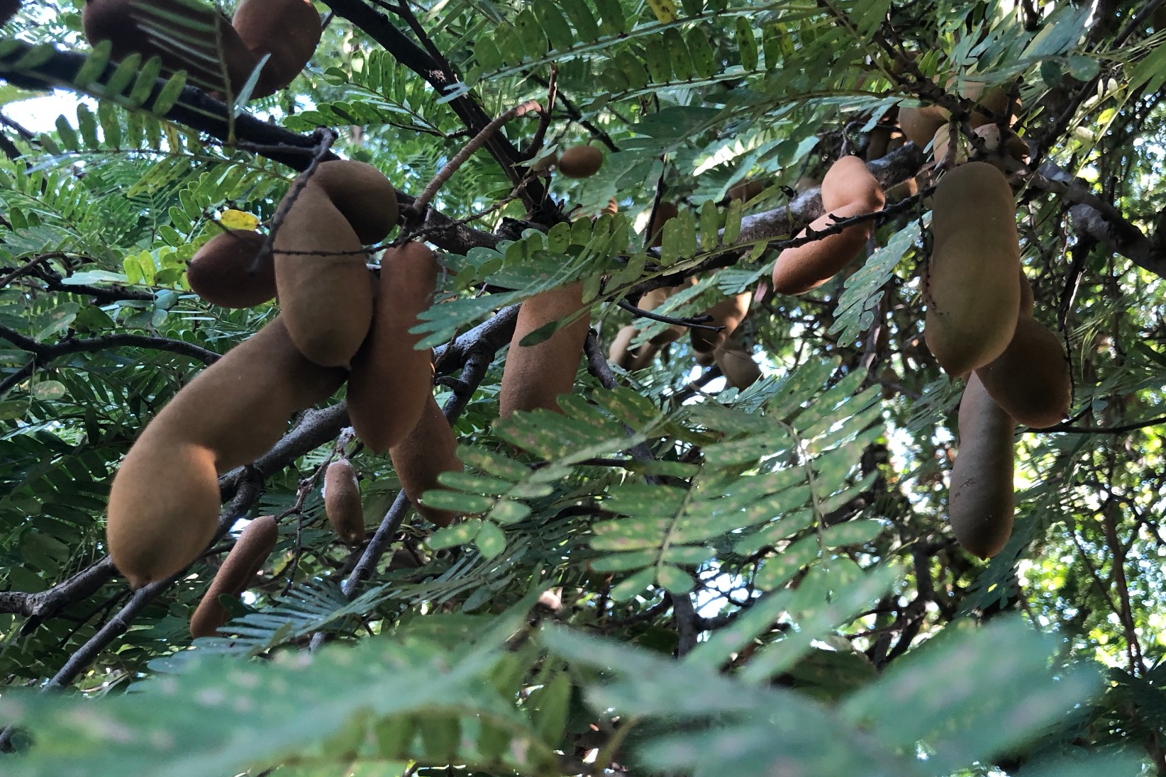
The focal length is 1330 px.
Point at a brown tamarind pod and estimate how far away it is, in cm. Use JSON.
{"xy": [204, 451], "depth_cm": 37.8}
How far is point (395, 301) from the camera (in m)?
0.43
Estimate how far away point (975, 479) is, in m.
0.48
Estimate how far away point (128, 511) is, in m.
0.36
